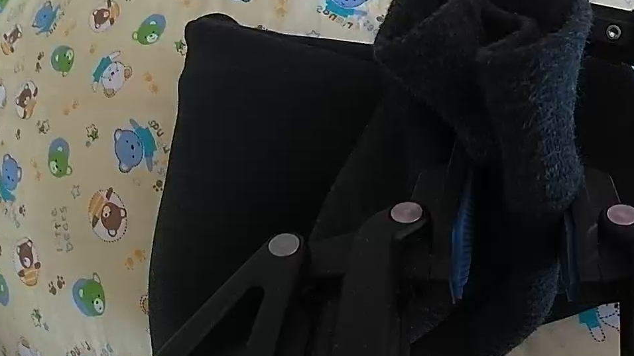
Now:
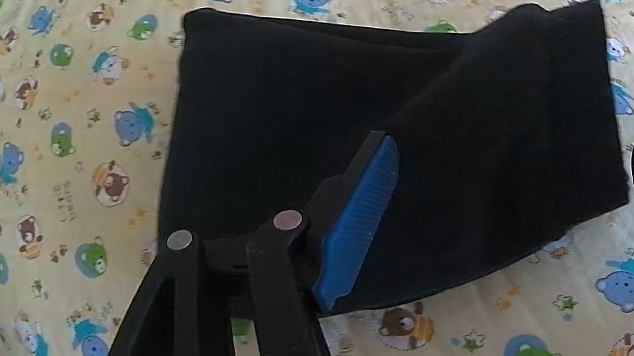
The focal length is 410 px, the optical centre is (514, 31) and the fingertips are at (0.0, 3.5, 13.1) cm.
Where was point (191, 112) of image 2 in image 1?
[189, 141]
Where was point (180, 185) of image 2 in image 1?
[177, 224]
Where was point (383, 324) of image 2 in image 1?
out of view
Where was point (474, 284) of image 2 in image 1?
out of view
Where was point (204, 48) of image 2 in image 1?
[204, 68]
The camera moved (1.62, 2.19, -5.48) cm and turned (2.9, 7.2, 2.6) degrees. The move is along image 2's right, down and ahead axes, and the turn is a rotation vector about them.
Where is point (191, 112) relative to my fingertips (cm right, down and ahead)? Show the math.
In image 1: (189, 141)
Lens distortion: noticeable, but triangulation still works here
With the camera's turn undone = (189, 141) rotated by (-2.9, -7.2, -2.6) degrees = (95, 196)
Disparity in x = 95 − 191 = -96 px
Pixels from centre = 95 − 514 = -419 px
Depth = (focal length × move right − pixels from centre × move ahead) / disparity = (410 × 1.62 − (-419) × (-5.48)) / (-96) = (664.2 − 2296.12) / (-96) = -1631.92 / (-96) = 17.0 cm
Right of the camera ≈ -17.7 cm
Down from the camera ≈ 4.5 cm
From the fingertips = (right, down, depth) − fingertips = (-17.7, 4.5, 17.0) − (0.0, 3.5, 13.1) = (-17.7, 1.0, 3.9) cm
Between the fingers? no
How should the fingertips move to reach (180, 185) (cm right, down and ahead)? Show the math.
In image 1: (177, 224)
Lens distortion: too large to triangulate
Depth by eye ≈ 14.7 cm
Right of the camera ≈ -17.2 cm
Down from the camera ≈ 7.9 cm
From the fingertips = (right, down, depth) − fingertips = (-17.2, 7.9, 14.7) − (0.0, 3.5, 13.1) = (-17.2, 4.4, 1.6) cm
Between the fingers? no
